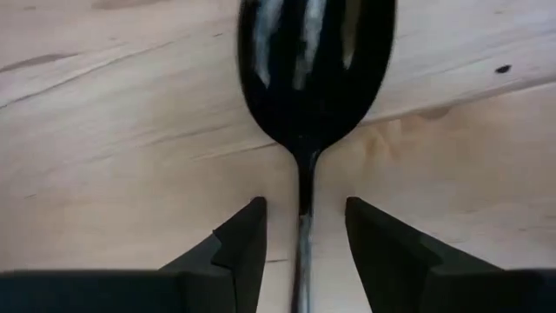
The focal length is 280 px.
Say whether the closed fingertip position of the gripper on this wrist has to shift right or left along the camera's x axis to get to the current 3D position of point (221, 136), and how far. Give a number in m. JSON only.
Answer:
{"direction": "left", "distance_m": 0.031}

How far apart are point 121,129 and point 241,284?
0.228 feet

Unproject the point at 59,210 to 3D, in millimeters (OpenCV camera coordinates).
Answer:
(-85, 20, 108)

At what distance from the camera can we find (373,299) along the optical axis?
0.082 meters

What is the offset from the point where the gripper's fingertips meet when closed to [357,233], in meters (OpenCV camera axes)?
(0.015, 0.006, -0.017)

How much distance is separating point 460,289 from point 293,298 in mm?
87

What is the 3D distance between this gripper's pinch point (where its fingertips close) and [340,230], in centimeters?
1.7

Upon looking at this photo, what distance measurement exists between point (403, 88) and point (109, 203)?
115 millimetres

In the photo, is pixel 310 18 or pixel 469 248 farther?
pixel 469 248

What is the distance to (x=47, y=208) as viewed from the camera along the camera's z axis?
0.349 feet

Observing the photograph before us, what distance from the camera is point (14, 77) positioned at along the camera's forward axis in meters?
0.092

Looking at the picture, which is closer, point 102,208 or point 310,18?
point 310,18

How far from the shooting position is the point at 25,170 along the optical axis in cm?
10.2

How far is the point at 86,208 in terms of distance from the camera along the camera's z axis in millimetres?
107

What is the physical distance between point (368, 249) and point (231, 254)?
0.145 ft

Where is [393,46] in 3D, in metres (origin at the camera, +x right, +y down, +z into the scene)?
(0.036, -0.036, 0.089)

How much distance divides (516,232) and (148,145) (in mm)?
145

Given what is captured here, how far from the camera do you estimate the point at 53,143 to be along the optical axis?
9.9 centimetres

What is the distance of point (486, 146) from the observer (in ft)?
0.329

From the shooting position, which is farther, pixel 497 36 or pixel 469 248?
pixel 469 248

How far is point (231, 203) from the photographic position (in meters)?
0.107

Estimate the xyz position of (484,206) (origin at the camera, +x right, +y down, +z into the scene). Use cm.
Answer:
(7.9, 1.8, 10.7)

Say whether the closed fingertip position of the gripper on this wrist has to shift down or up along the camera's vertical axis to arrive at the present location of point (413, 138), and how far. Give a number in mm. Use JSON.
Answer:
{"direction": "up", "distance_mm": 26}

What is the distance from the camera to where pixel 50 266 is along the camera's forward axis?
0.116 metres

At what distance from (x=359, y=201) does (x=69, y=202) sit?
4.29 inches
